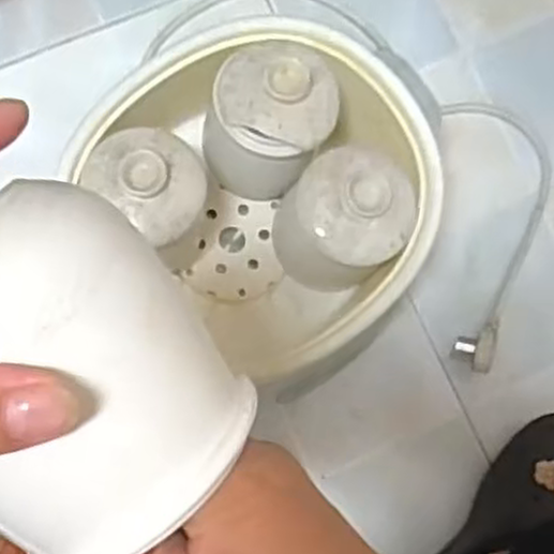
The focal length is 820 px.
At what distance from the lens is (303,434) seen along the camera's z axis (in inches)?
28.93

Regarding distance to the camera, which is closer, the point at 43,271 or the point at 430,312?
the point at 43,271

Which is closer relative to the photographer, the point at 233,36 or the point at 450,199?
the point at 233,36

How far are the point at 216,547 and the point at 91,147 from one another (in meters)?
0.43

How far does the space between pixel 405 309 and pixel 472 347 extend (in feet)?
0.22

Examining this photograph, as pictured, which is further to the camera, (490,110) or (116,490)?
(490,110)

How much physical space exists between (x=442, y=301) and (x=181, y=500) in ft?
1.97

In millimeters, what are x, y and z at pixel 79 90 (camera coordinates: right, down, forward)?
(-180, -166, 764)

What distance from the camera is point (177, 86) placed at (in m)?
0.68

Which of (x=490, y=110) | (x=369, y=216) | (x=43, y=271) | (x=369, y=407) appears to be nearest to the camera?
(x=43, y=271)

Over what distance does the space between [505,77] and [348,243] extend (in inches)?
13.26

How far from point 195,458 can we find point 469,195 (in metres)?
0.65

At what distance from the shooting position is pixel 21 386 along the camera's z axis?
7.00 inches

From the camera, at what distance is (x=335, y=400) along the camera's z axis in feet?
2.46

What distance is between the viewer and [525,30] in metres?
0.86

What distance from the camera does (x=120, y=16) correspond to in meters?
0.79

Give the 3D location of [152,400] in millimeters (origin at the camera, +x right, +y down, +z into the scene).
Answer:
(-31, 31, 202)

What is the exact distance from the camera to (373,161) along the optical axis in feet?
2.03

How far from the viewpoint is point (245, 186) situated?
70.1 cm

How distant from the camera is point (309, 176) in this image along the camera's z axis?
60.9 cm

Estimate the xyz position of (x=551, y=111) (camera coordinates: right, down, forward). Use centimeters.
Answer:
(25.2, -14.8, 84.5)

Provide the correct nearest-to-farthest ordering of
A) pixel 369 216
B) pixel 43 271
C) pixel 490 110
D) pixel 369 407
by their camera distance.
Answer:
pixel 43 271
pixel 369 216
pixel 369 407
pixel 490 110

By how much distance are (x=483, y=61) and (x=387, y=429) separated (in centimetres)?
36.1
